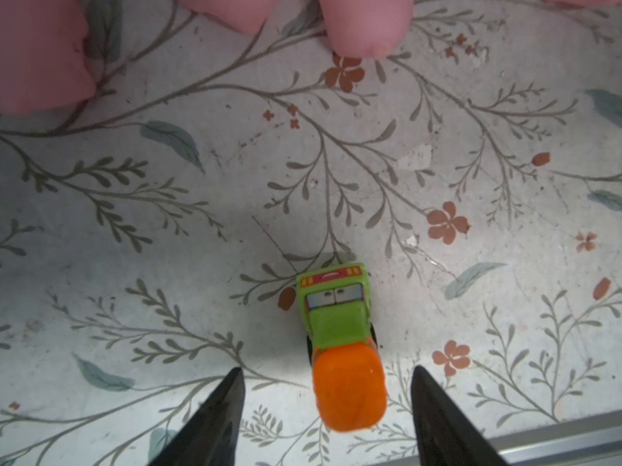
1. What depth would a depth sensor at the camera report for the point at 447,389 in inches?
5.1 inches
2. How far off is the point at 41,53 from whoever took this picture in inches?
3.2 inches
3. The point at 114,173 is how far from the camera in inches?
4.3 inches
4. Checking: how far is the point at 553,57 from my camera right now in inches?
4.0 inches
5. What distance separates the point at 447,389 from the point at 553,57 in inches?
5.8 inches
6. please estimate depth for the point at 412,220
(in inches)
4.5 inches
